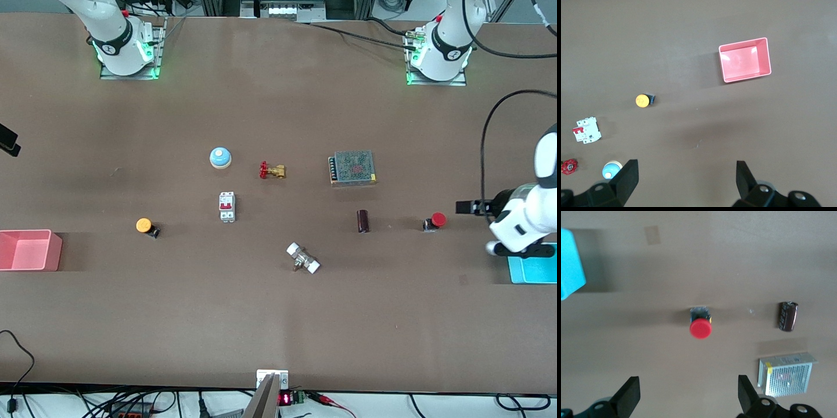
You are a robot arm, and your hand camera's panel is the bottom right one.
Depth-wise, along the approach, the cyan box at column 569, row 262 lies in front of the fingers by one hundred eighteen millimetres.
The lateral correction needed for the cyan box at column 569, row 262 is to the left.
